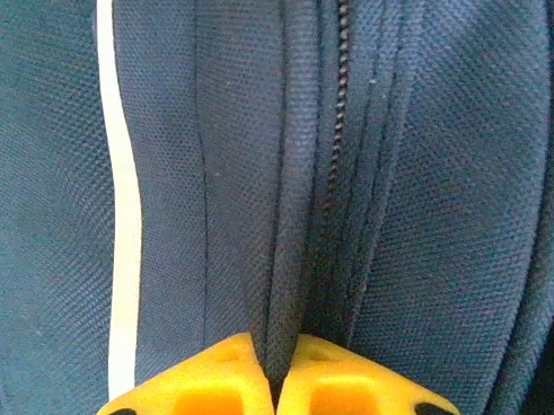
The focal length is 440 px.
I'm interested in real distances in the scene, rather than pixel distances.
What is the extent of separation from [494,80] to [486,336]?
0.048 meters

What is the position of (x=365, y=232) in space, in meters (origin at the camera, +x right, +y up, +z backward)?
(0.017, -0.005, -0.085)

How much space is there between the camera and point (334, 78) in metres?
0.073

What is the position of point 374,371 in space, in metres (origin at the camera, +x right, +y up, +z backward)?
(0.016, -0.027, -0.074)

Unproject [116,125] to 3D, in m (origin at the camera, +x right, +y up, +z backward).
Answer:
(-0.041, 0.021, -0.111)

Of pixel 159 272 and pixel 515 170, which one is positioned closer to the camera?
pixel 515 170

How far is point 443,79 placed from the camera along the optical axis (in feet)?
0.256

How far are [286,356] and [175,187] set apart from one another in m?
0.052

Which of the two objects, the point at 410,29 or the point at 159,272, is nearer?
the point at 410,29

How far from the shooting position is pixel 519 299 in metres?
0.082

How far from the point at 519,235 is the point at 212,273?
2.73 inches

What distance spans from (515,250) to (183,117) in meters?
0.074

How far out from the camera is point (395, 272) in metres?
0.091

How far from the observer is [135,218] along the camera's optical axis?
0.118 meters

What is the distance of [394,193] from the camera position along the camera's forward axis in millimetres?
86

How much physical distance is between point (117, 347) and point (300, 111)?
0.098 metres

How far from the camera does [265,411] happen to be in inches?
2.51

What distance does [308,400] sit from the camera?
6.8cm

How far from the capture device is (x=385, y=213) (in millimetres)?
87

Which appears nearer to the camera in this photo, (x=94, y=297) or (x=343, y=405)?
(x=343, y=405)

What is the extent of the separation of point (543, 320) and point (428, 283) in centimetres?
2.1
